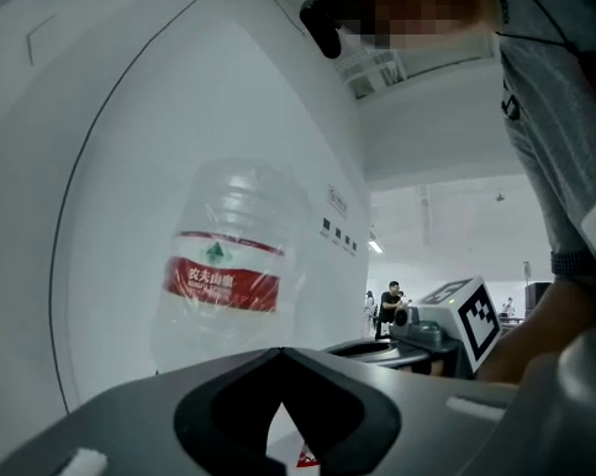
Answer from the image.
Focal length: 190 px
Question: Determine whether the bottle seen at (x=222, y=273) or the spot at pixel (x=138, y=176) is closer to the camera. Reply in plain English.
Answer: In this photo, of the bottle seen at (x=222, y=273) and the spot at pixel (x=138, y=176), the one closer to the camera is the bottle seen at (x=222, y=273).

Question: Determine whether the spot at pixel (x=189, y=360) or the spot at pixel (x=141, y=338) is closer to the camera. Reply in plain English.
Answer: In this photo, of the spot at pixel (x=189, y=360) and the spot at pixel (x=141, y=338), the one closer to the camera is the spot at pixel (x=189, y=360).

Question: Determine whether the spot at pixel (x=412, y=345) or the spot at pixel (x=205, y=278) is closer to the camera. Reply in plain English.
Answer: In this photo, of the spot at pixel (x=412, y=345) and the spot at pixel (x=205, y=278), the one closer to the camera is the spot at pixel (x=412, y=345).

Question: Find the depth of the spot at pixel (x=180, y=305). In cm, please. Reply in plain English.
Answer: The image puts the spot at pixel (x=180, y=305) at a depth of 23 cm.

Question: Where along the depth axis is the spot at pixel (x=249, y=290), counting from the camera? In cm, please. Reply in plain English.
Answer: The depth of the spot at pixel (x=249, y=290) is 26 cm.

